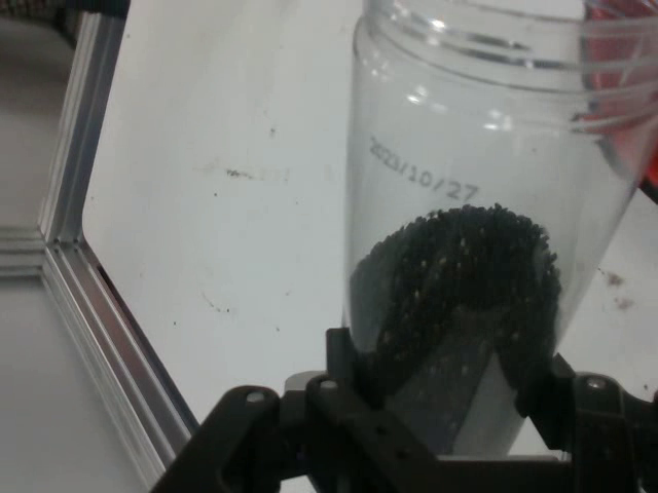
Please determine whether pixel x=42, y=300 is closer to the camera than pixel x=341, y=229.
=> No
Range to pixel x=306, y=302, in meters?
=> Around 0.446 m
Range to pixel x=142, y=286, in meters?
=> Around 0.642 m
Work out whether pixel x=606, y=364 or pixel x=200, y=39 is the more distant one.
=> Pixel x=200, y=39
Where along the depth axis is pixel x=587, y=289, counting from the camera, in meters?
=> Around 0.291 m
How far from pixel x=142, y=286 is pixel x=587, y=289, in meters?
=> Around 0.470 m
